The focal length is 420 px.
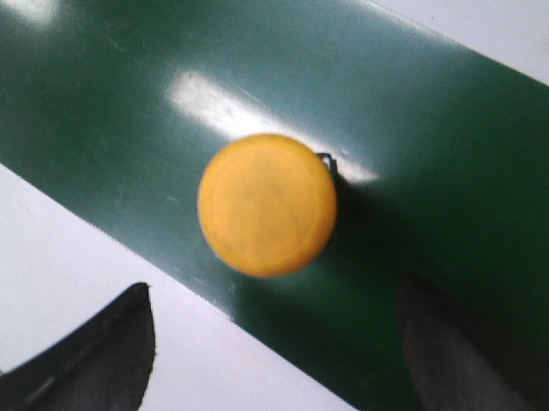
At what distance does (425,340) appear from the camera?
0.322 ft

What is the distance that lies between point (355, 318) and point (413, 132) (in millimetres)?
82

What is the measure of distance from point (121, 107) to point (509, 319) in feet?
0.632

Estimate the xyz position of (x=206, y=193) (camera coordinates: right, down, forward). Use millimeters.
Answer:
(-19, -1, 113)

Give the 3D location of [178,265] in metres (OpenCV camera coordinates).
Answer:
(-0.046, 0.033, 0.197)

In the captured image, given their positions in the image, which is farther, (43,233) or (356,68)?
(43,233)

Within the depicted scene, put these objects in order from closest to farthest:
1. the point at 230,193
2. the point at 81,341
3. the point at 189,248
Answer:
the point at 81,341, the point at 230,193, the point at 189,248

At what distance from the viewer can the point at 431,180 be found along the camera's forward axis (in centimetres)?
17.3

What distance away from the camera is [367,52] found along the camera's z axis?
0.178 m

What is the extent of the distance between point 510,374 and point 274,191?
6.2 centimetres

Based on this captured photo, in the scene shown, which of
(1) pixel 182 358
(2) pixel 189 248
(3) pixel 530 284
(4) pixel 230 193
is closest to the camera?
(4) pixel 230 193

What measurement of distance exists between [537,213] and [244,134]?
0.405 ft

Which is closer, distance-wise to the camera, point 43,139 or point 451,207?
point 451,207

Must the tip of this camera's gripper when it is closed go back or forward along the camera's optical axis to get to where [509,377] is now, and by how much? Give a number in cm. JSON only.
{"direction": "back", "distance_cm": 5.0}

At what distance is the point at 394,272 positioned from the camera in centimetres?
17.6

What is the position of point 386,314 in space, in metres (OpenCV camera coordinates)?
(0.046, 0.050, 0.177)

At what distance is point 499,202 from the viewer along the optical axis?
0.167 meters

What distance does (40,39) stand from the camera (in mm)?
207

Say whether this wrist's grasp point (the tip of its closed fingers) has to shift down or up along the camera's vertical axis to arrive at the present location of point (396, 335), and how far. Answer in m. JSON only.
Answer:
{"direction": "down", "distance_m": 0.026}

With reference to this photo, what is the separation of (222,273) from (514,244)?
0.122 metres

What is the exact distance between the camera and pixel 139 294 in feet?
0.341

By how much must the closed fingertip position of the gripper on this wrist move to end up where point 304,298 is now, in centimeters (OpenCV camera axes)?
(1.1, 1.3, 6.7)

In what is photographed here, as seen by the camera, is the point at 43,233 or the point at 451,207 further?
the point at 43,233

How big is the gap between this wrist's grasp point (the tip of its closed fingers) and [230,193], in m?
0.036

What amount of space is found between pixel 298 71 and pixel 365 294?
101mm

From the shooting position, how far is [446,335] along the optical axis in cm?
8.8

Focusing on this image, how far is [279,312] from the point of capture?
0.187 metres
